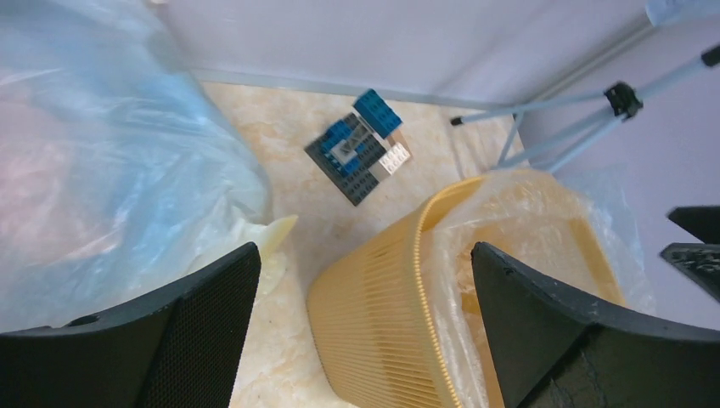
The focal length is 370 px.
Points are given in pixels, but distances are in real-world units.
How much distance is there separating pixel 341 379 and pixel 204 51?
0.509m

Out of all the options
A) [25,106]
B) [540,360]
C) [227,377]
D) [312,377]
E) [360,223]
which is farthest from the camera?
[360,223]

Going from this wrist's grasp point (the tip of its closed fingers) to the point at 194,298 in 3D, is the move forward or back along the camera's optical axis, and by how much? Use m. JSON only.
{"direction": "back", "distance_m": 0.058}

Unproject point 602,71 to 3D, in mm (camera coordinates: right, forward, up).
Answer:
(526, 807, 294)

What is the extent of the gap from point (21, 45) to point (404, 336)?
0.383 meters

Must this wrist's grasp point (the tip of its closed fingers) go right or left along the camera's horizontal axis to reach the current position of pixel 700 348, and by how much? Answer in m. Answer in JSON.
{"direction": "right", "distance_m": 0.043}

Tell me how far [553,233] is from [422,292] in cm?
17.3

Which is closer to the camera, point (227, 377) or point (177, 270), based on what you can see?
point (227, 377)

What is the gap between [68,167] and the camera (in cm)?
27.9

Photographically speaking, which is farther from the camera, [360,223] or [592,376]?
[360,223]

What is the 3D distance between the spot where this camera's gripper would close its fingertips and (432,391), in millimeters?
188

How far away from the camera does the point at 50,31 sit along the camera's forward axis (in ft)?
0.994

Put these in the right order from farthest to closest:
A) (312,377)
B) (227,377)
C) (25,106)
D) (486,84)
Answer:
(486,84) > (312,377) > (25,106) > (227,377)

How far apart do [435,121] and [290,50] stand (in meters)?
0.339

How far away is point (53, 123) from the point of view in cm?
28.0

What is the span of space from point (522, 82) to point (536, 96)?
10.5 cm

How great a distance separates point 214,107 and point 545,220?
1.120ft

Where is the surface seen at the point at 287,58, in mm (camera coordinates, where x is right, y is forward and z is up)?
(-131, 611, 243)

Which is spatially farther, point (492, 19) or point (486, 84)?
point (486, 84)

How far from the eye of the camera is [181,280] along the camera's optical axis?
9.9 centimetres

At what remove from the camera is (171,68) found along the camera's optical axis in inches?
13.51

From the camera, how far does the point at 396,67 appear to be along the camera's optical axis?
0.703m

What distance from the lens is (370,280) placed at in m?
0.344

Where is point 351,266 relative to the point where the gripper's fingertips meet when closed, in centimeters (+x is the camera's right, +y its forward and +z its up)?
(-1.5, 24.5, -4.8)

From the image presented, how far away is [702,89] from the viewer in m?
0.670

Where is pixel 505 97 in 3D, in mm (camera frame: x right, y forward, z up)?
(348, 911, 266)

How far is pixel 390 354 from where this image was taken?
32.5 cm
